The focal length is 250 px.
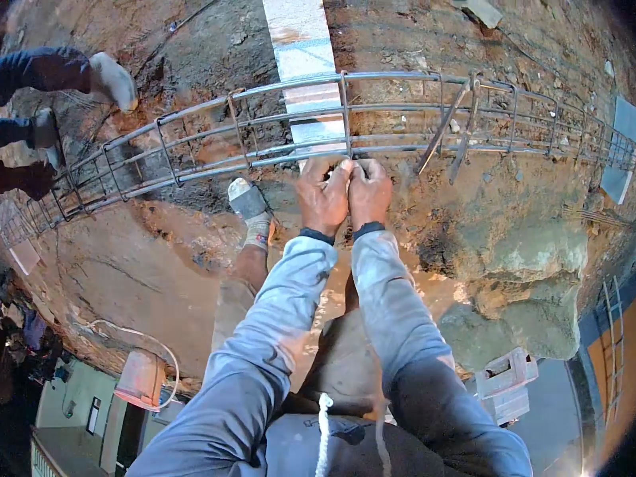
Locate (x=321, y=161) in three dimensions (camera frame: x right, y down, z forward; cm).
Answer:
(0.5, -10.6, 32.8)

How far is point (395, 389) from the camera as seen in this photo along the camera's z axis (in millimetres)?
261

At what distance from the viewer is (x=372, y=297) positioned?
32.7cm

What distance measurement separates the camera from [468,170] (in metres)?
0.69

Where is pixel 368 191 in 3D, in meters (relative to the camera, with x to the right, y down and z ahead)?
(0.075, -0.069, 0.351)

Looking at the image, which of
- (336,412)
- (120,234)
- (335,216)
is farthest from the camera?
(120,234)

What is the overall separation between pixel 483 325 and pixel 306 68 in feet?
5.53

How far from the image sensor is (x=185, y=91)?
523 millimetres

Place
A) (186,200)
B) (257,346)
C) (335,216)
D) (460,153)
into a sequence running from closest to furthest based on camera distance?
(257,346) → (335,216) → (460,153) → (186,200)

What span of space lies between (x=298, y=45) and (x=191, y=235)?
2.644ft

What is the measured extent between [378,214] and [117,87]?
2.724 feet

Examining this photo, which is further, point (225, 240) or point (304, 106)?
point (225, 240)

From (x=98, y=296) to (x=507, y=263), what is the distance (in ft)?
8.47

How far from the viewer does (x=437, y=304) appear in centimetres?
125.3

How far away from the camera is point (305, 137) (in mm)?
443

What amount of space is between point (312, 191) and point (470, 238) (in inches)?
29.53

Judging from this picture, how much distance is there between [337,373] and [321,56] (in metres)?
0.62

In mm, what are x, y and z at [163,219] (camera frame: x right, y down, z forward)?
(-608, -71, 826)

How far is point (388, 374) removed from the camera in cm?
27.6

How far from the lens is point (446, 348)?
0.27 m

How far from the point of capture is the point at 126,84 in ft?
1.49

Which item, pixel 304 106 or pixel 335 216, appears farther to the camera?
pixel 304 106

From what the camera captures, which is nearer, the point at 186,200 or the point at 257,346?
the point at 257,346
